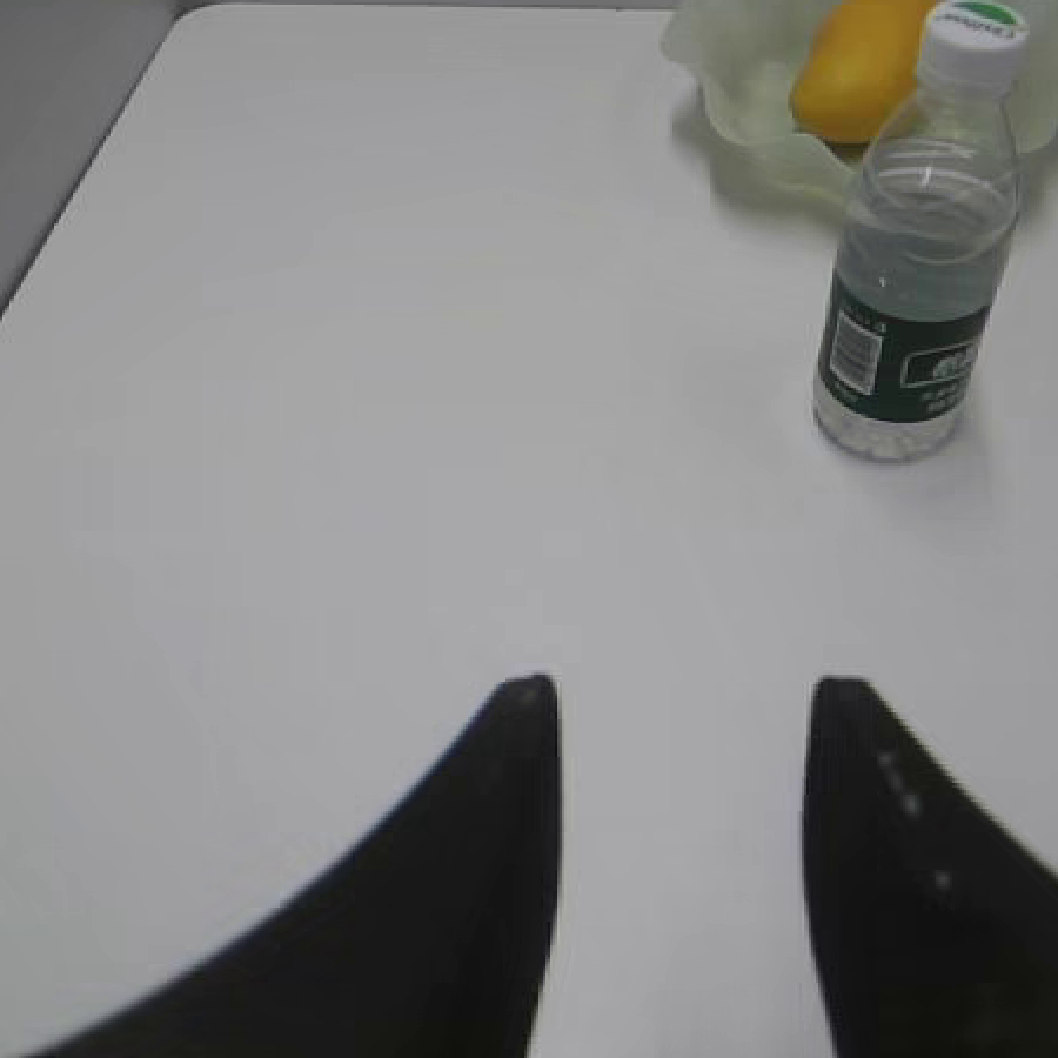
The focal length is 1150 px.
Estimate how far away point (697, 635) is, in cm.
40.3
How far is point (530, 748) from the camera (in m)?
0.10
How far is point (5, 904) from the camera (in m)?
0.34
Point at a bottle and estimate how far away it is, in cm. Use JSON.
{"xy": [932, 210], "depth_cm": 37.4}
